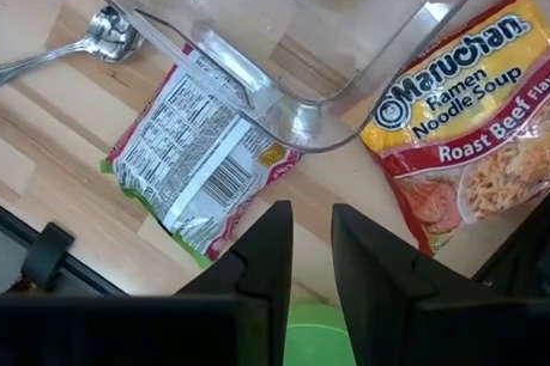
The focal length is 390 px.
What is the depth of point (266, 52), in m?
0.276
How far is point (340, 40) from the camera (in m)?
0.268
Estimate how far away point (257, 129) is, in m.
0.249
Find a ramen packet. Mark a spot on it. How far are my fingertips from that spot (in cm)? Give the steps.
Where the fingertips would meet: pixel (315, 219), depth ~ 10.9 cm
Ramen packet: pixel (496, 121), depth ~ 23.1 cm
Forward = object depth - fingertip depth = 23.1 - 10.9 = 12.2 cm
Right of the fingertips ~ 12.0 cm
Down from the fingertips ~ -3.7 cm
Distance = sqrt(forward**2 + right**2 + down**2) = sqrt(12.2**2 + 12.0**2 + (-3.7)**2) = 17.5 cm
